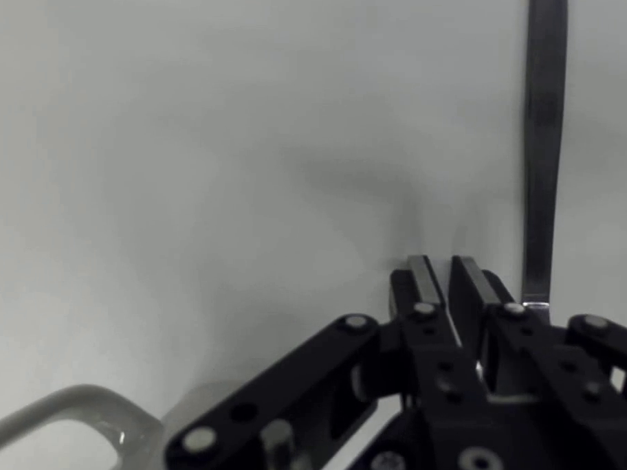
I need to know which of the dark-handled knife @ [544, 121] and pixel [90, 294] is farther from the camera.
Pixel [90, 294] is deeper.

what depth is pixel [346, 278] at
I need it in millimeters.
The depth is 172 millimeters.

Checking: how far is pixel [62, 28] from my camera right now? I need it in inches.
It's about 6.4 inches away.

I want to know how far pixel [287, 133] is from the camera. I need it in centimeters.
Roughly 16.2 centimeters.

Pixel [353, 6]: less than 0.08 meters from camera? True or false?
false

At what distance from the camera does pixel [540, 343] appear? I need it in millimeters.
It's about 107 millimeters away.

